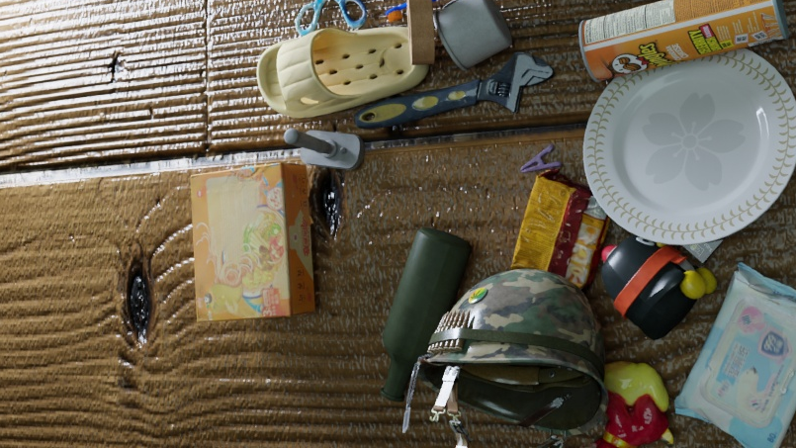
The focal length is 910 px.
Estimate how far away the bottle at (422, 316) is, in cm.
110.2
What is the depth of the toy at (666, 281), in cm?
99.5
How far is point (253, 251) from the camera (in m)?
1.16
